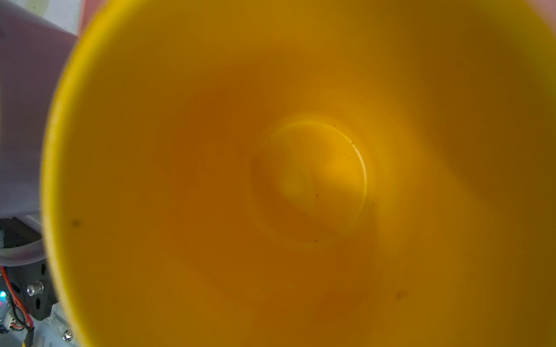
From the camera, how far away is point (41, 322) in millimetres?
205

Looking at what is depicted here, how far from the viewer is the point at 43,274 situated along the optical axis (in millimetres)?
192

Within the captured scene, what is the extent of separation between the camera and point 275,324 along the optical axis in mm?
71

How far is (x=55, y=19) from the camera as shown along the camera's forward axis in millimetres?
189

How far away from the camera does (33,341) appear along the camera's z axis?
0.202 meters

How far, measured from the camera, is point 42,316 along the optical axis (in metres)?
0.195

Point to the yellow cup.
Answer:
[309, 179]

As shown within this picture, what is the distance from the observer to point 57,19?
18.9cm

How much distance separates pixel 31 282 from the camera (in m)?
0.194
